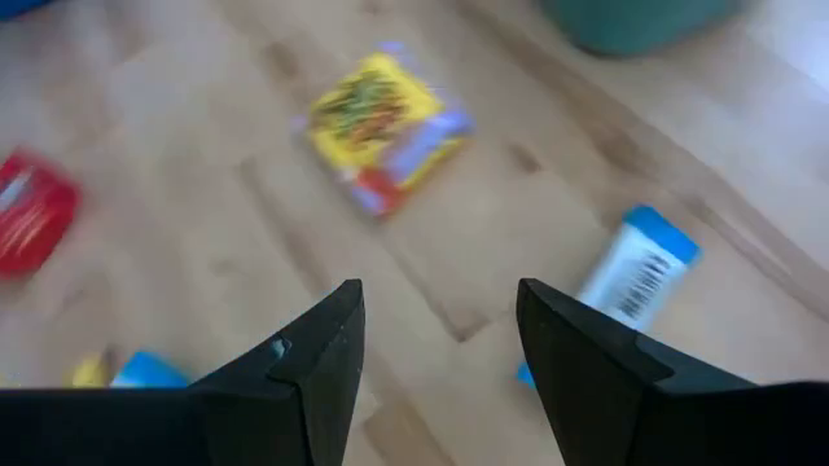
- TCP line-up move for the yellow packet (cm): left by 2.6 and up by 3.1
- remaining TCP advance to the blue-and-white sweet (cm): 6.1
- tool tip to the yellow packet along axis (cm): 12.7
